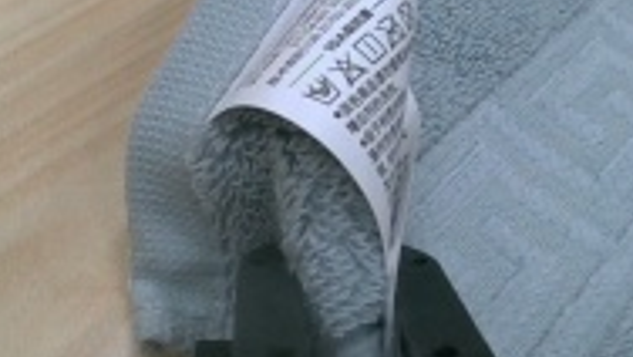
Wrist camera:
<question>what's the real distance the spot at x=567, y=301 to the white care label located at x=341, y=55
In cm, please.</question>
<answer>5.5 centimeters.</answer>
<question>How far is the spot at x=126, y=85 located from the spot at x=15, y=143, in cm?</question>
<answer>2.4 centimeters.</answer>
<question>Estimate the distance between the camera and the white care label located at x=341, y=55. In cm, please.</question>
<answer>9.7 centimeters.</answer>
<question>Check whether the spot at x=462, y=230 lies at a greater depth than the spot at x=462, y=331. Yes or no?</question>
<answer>Yes.</answer>
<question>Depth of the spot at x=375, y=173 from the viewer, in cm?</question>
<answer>9.3 centimeters.</answer>
